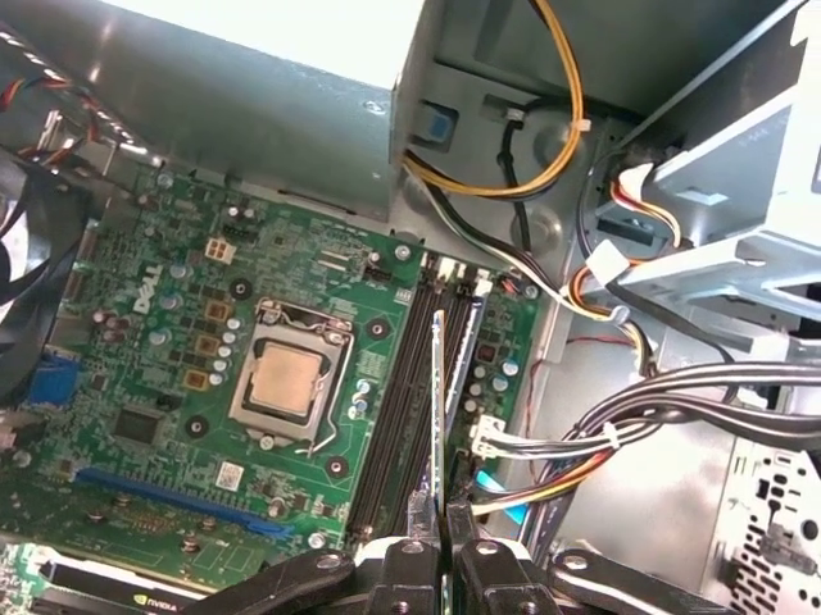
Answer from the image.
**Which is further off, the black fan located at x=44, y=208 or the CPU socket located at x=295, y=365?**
The CPU socket

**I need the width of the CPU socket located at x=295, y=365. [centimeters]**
About 4.9 cm

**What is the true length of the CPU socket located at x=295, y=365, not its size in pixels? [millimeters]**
About 72 mm

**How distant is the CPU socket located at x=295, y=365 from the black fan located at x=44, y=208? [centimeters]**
About 12.7 cm

